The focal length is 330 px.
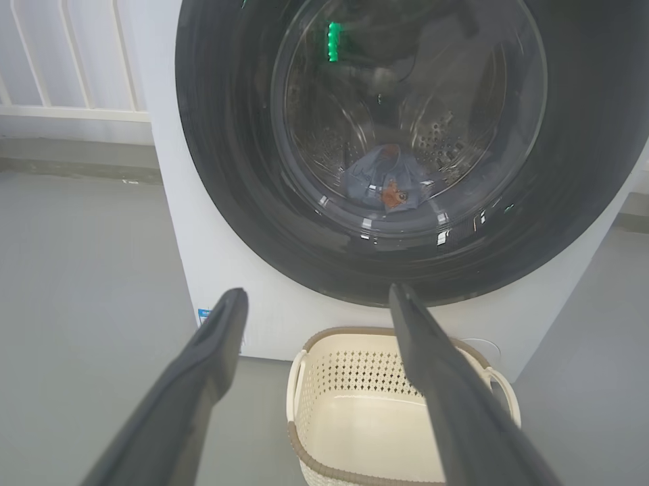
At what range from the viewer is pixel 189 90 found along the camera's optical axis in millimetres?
352

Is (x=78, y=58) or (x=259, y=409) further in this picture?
(x=78, y=58)

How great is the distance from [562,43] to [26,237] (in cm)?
134.3

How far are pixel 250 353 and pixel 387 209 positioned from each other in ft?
1.24

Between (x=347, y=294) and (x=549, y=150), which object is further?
(x=347, y=294)

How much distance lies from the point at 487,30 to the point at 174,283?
80.9 cm

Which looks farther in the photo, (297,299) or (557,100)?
(297,299)

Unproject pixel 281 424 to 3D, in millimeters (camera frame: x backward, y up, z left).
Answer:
(-535, -309, 71)

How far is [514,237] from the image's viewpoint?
0.39m

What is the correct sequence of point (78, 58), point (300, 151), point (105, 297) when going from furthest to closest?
point (78, 58), point (105, 297), point (300, 151)

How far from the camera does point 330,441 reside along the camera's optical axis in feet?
1.71

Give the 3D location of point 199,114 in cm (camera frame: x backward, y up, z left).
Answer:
(-36.2, 13.9, 13.4)

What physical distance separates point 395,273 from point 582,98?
271 millimetres

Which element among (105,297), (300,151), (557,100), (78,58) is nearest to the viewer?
(557,100)

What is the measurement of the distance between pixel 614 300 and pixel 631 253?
1.250 feet

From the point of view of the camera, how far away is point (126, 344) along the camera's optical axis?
2.184 feet

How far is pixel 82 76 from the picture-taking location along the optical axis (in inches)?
48.71

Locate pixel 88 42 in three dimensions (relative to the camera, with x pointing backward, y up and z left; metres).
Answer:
(-1.186, 0.728, 0.851)

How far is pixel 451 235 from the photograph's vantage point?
42.1 cm

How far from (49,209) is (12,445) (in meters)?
0.93

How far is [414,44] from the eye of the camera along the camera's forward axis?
0.38 m

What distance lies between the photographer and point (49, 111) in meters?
1.33

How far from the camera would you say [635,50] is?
281 mm
